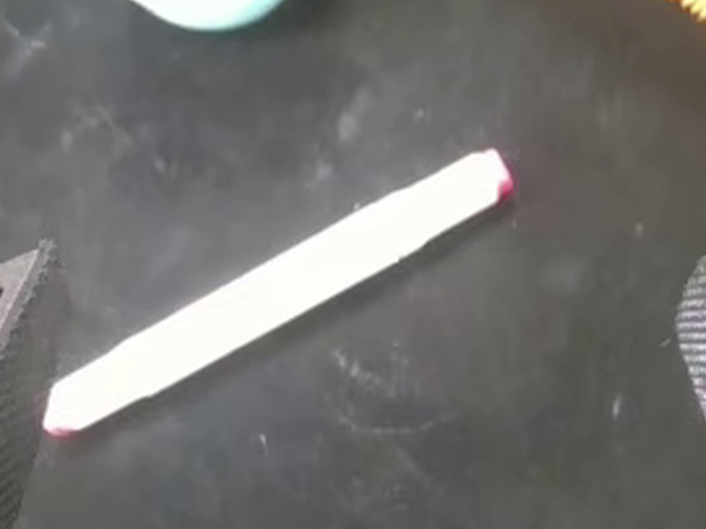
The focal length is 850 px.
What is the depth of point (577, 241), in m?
0.243
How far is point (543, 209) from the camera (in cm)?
24.7
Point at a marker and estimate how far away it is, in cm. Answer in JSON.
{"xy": [225, 319], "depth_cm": 25.1}
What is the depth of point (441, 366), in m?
0.244
